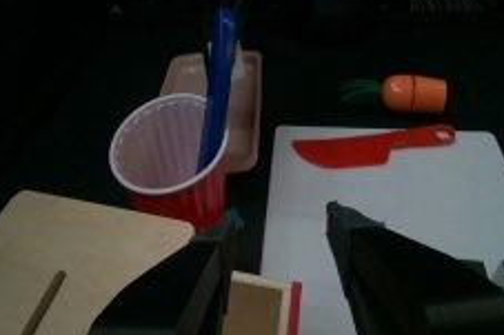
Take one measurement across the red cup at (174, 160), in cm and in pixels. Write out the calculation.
Real size ≈ 8.7 cm
Opposite edges: (109, 158), (222, 163)
Size in the image = √((222 - 109)² + (163 - 158)²) = 113 px
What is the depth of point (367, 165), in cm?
37.9
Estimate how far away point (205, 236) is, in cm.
12.1
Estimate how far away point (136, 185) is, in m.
0.29
